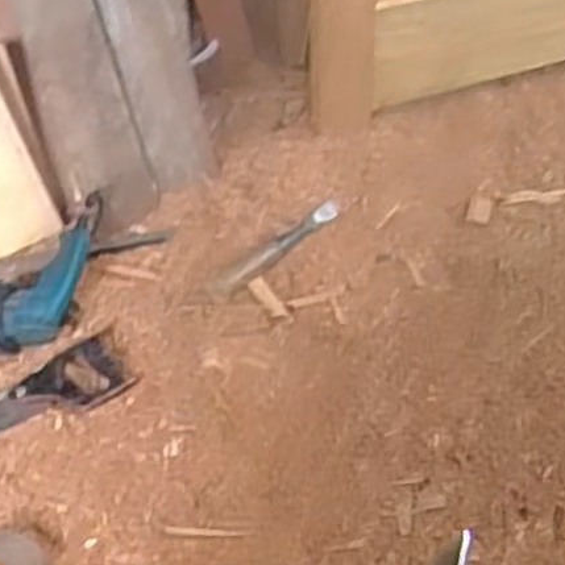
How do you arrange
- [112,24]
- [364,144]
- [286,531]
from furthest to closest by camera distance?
[364,144] > [112,24] > [286,531]

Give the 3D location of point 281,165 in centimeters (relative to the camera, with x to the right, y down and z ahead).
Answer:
(-0.2, -18.6, 143.8)

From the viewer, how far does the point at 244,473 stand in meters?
1.19

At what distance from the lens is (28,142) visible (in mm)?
1319

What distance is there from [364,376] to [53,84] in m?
0.60

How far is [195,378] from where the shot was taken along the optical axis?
1.25 metres

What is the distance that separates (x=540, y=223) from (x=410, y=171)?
0.713 feet

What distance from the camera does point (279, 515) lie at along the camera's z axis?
116.9cm

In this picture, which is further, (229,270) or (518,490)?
(229,270)

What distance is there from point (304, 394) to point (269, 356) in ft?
0.24

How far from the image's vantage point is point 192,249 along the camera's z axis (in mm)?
1355

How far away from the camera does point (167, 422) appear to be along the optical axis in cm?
121.9

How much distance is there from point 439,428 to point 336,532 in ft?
0.63

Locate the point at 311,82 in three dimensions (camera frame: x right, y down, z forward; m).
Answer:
(0.050, -0.349, 1.568)

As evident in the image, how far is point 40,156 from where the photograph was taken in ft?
4.33

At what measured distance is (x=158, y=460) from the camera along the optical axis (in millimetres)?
1192

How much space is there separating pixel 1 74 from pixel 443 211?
0.68 meters

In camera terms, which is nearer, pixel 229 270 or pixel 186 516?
pixel 186 516

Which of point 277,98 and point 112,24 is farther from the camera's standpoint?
point 277,98

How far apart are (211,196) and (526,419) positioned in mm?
572

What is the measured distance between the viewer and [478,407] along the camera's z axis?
123.2cm

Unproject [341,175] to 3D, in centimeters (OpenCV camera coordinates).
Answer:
(9.3, -16.8, 142.2)

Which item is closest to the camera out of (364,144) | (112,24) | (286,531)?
(286,531)
